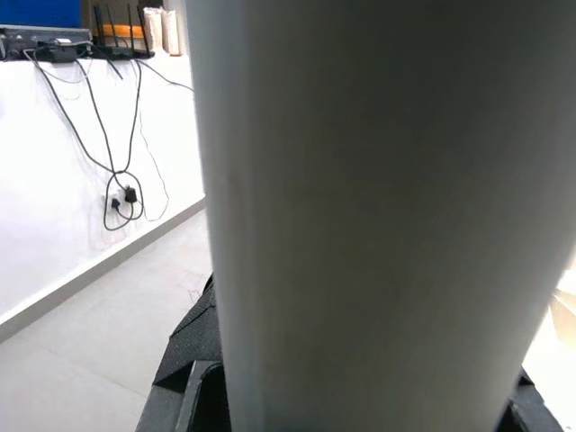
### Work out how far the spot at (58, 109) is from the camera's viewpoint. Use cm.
116.6 centimeters

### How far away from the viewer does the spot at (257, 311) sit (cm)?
5.5 centimeters

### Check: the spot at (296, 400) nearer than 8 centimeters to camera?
yes

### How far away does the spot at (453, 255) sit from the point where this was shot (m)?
0.049 meters

